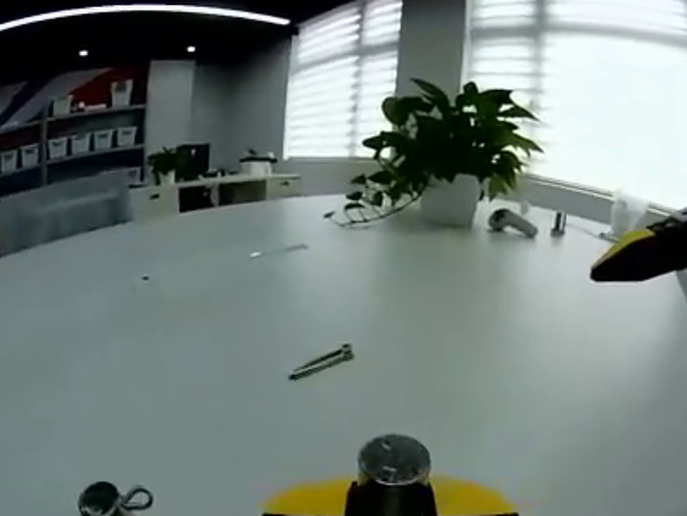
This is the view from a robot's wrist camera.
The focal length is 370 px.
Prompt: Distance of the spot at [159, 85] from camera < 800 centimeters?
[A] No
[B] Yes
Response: [B] Yes

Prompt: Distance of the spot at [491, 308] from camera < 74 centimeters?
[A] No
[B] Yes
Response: [B] Yes

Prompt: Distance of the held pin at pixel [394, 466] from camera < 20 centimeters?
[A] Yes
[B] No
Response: [A] Yes

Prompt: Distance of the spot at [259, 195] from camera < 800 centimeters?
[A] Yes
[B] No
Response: [A] Yes

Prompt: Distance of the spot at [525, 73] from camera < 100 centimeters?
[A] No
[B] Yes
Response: [A] No

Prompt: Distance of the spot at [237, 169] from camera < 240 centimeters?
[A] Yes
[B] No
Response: [B] No

